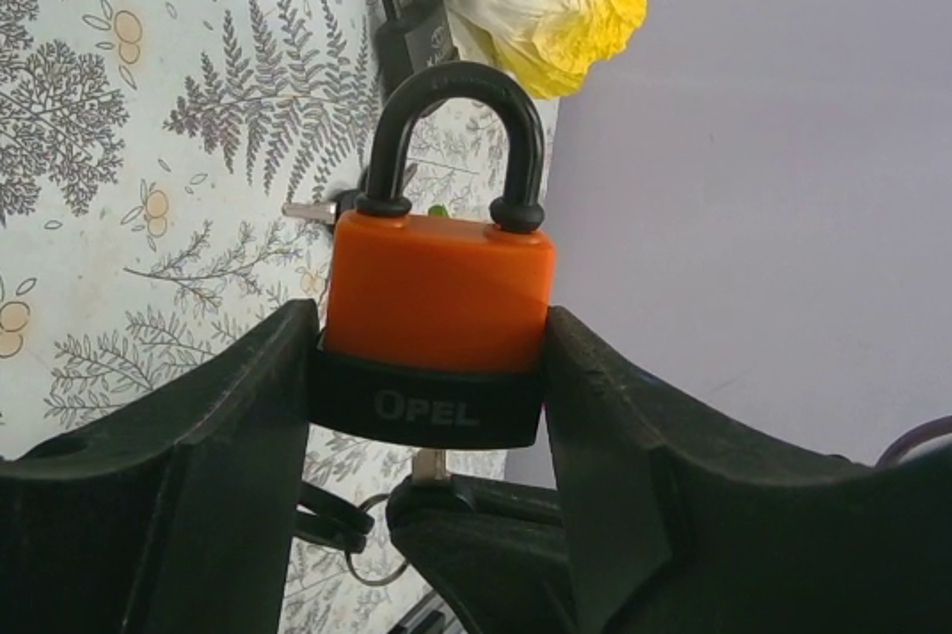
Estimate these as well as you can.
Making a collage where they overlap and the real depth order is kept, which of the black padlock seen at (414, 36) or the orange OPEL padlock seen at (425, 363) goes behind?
The black padlock.
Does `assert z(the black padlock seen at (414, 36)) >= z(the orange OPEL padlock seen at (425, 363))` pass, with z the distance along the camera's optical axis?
Yes.
